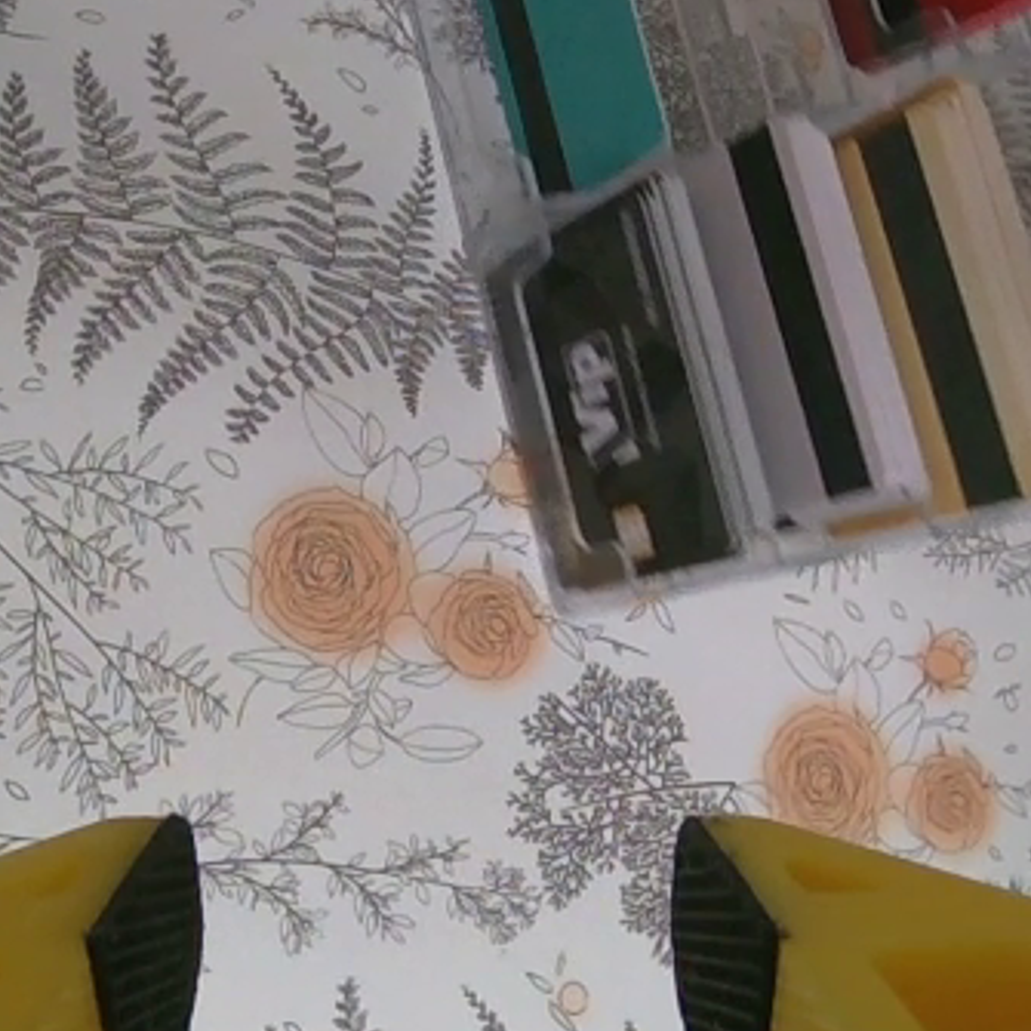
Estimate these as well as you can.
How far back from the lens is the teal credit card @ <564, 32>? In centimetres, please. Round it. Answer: About 30 cm.
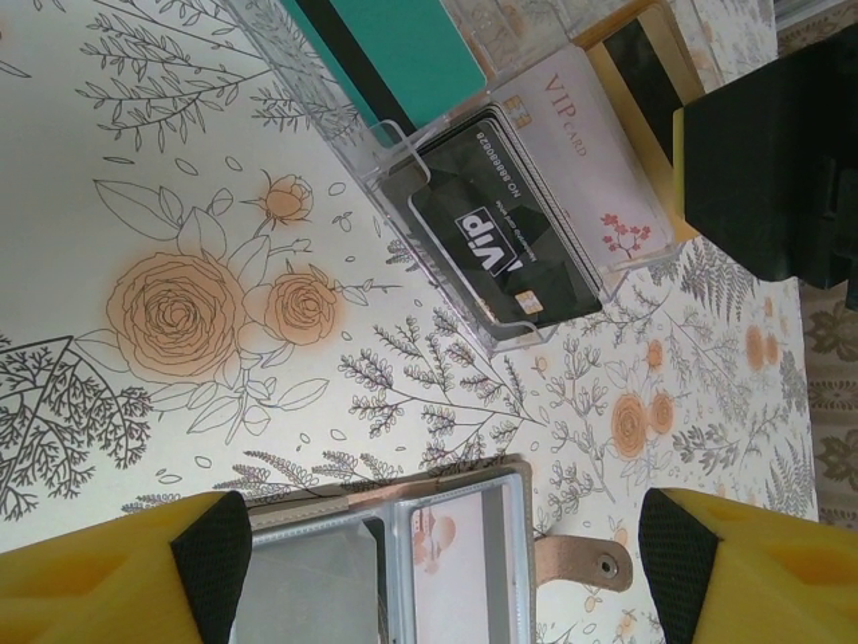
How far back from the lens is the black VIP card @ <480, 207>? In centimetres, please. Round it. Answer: About 20 cm.
